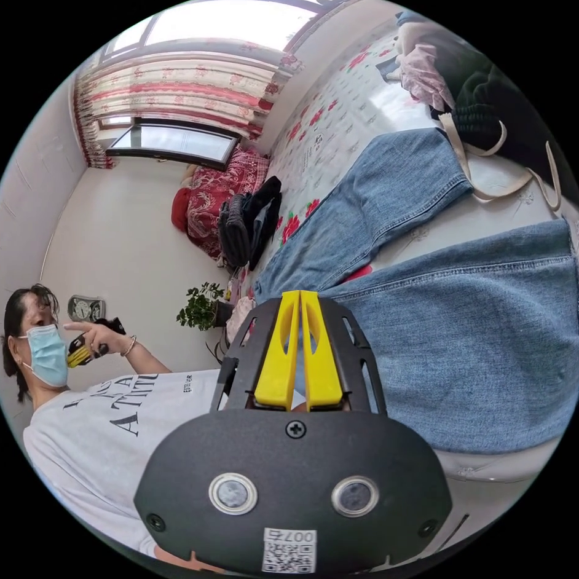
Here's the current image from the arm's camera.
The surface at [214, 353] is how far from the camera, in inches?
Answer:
Roughly 64.5 inches from the viewpoint.
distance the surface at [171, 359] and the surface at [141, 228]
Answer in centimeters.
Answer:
Roughly 153.0 centimeters in a straight line.
